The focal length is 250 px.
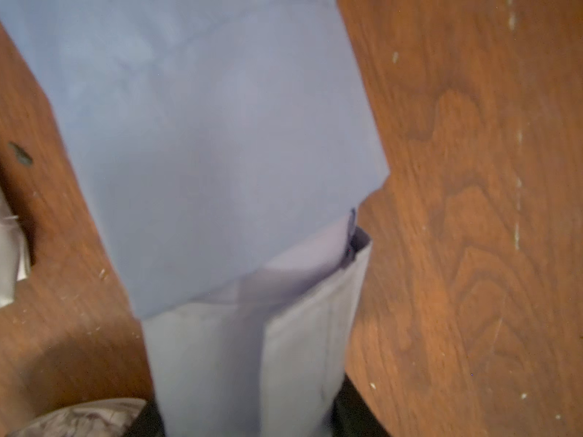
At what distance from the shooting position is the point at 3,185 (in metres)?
0.068

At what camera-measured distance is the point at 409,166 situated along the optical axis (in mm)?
101

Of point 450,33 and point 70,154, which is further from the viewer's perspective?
point 450,33

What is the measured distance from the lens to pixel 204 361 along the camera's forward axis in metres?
0.064

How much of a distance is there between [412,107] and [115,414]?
0.500 ft

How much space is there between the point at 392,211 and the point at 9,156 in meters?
0.136

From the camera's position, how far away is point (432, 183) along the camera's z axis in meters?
0.104

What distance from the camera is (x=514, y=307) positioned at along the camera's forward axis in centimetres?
12.7

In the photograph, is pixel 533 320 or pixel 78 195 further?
pixel 533 320

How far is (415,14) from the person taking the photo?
8.8 centimetres

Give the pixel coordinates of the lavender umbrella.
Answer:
(252, 359)

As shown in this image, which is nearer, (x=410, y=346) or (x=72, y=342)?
(x=72, y=342)

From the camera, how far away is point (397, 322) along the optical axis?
0.381 feet

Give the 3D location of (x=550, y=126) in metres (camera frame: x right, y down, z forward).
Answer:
(0.097, -0.033, 0.107)

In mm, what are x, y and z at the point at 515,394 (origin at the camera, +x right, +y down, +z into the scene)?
(110, 82, 139)

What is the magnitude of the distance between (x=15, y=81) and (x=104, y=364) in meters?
0.098

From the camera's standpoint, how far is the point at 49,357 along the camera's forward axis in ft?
0.278

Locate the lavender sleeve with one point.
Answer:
(203,151)

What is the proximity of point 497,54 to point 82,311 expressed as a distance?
0.176 metres
